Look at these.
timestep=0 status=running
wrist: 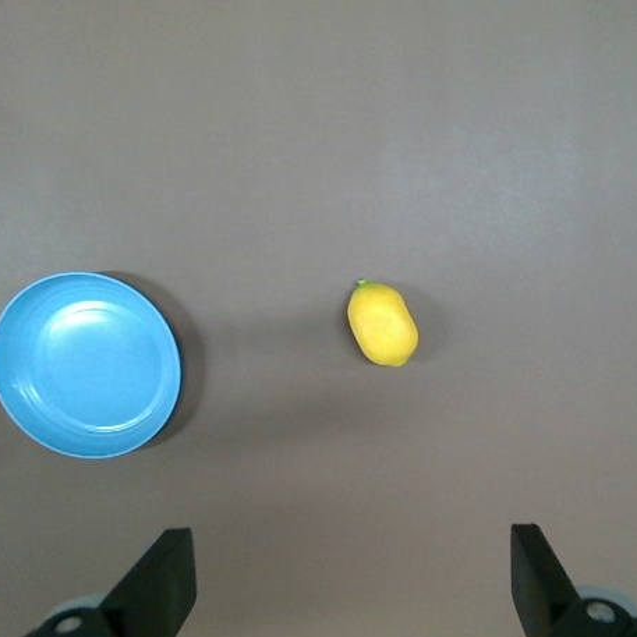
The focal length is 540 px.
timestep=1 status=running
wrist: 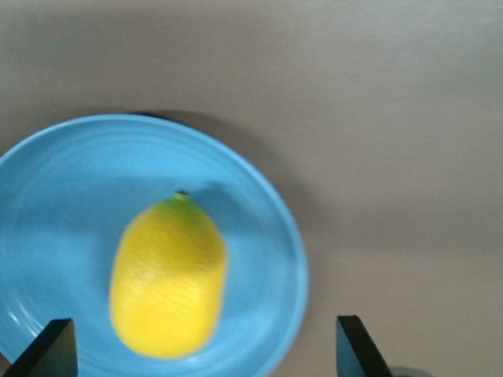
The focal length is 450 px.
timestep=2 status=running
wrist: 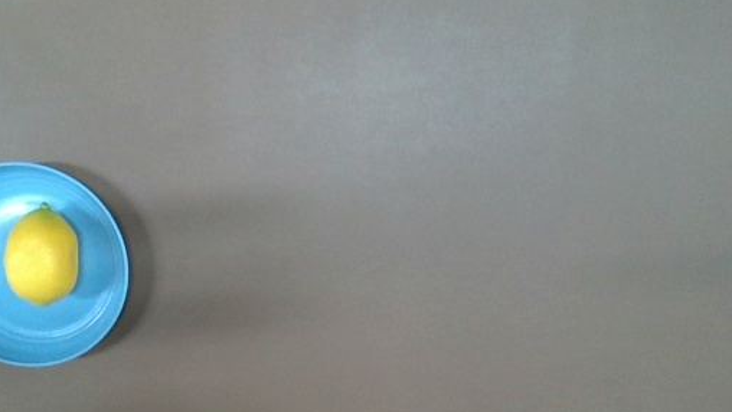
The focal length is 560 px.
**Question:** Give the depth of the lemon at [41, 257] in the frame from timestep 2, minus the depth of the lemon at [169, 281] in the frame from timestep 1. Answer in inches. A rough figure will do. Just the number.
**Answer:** 11

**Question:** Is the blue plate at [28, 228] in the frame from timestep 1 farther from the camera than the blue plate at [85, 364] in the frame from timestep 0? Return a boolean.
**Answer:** false

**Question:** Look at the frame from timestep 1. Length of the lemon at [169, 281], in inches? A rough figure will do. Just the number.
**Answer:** 3

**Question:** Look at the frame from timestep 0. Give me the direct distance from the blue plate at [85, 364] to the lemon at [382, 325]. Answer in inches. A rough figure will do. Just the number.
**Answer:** 13

